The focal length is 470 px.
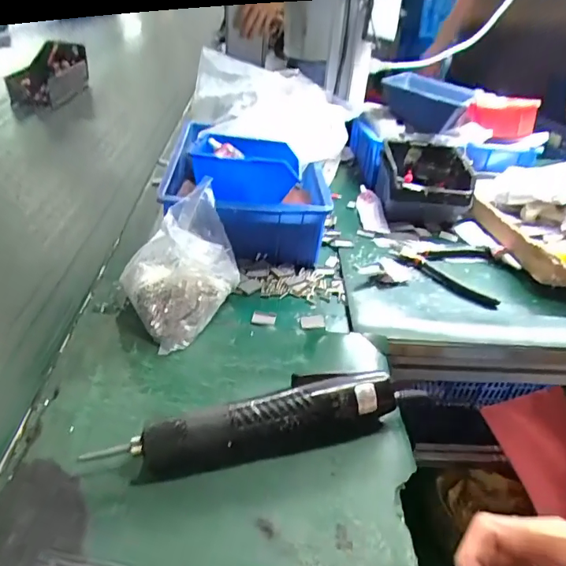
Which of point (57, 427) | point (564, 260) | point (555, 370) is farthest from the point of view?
point (564, 260)

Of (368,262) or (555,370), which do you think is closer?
(555,370)

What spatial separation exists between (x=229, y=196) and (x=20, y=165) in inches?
27.09

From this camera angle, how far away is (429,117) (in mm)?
803

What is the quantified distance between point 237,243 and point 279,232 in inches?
2.09

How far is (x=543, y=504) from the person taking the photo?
1.055 metres

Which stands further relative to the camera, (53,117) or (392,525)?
(53,117)

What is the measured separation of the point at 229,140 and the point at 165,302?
0.834ft

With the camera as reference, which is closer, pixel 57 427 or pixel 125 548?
pixel 125 548

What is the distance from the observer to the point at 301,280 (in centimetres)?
54.3

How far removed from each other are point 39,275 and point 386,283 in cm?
90.5

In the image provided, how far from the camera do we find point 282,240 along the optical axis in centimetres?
56.3

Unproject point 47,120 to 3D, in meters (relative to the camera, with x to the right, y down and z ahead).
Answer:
(-0.481, -0.332, 0.953)

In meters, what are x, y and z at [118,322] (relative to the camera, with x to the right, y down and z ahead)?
(-0.161, 0.038, 0.458)

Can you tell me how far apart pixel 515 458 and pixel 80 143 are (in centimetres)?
118.2

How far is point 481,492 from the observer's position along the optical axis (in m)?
1.040

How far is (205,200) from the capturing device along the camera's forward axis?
19.21 inches

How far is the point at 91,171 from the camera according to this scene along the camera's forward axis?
100.5cm

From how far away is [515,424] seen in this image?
1065 millimetres

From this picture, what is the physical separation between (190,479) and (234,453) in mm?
36

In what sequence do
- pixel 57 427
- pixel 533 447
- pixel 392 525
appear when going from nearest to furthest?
pixel 392 525 → pixel 57 427 → pixel 533 447

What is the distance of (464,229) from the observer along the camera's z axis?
0.657 m

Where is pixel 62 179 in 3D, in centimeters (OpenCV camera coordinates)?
(-47.4, -22.3, 100.4)
